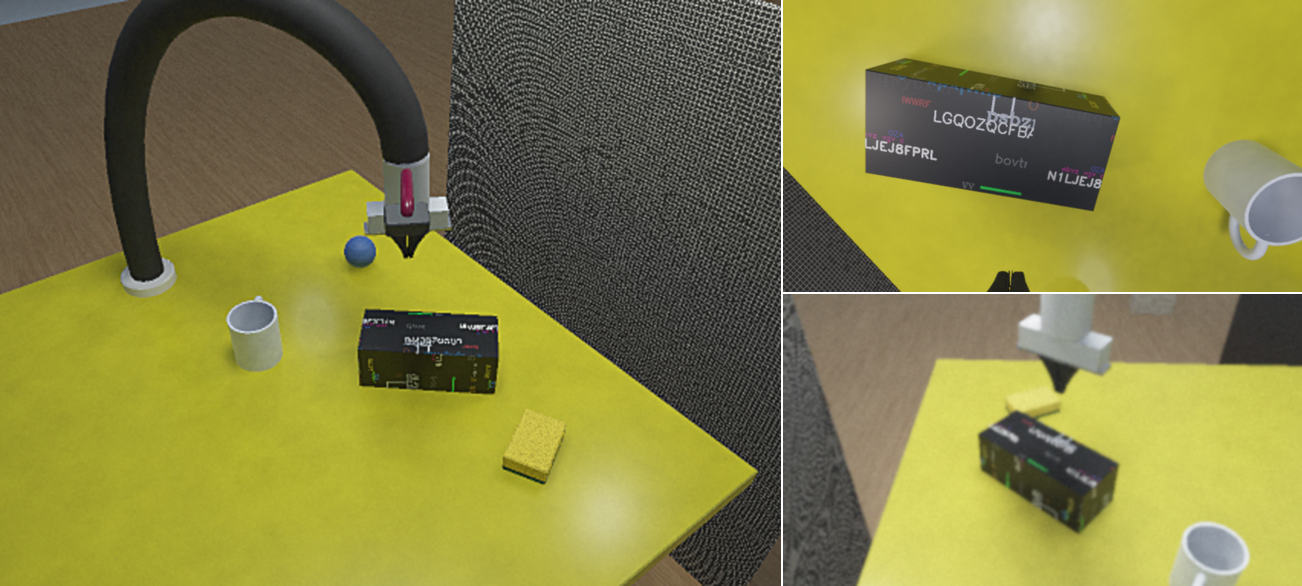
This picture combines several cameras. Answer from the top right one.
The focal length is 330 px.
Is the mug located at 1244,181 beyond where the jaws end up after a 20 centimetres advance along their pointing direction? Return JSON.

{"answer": false}

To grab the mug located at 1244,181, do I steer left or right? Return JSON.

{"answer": "right"}

